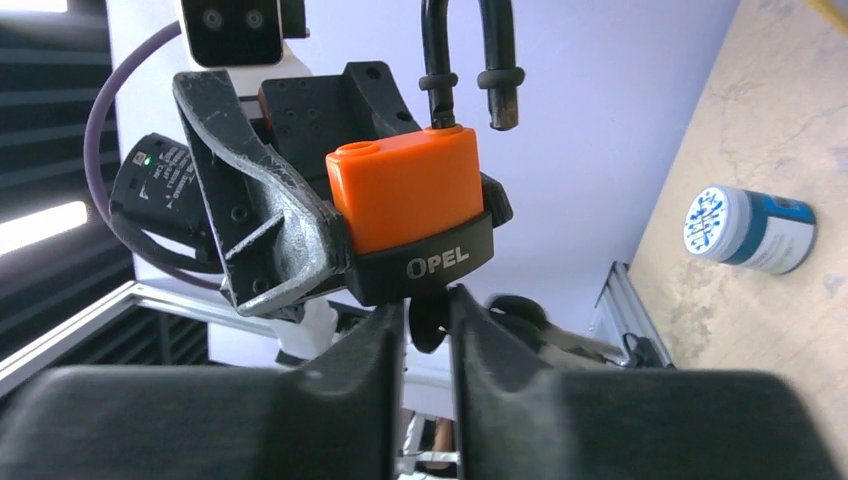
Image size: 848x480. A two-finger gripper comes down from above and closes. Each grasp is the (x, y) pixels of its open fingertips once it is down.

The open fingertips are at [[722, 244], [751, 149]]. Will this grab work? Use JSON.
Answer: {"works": false, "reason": "finger_hits_object"}

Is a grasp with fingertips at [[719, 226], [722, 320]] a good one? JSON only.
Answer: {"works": false, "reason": "finger_hits_object"}

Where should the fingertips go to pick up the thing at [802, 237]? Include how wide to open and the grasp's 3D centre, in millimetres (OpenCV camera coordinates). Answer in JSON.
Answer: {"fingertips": [[725, 275], [757, 179]], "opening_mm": 84, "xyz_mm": [262, -16, 365]}

